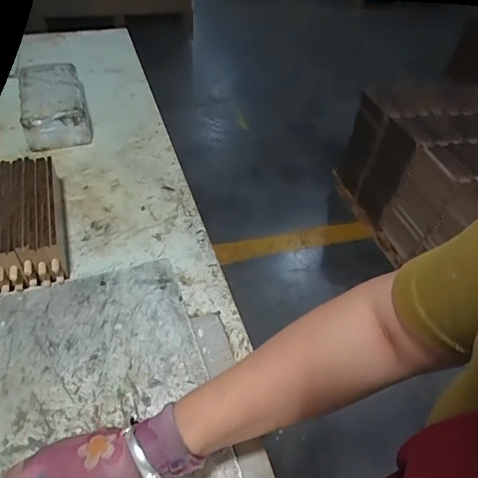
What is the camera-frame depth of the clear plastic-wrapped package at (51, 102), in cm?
78.4
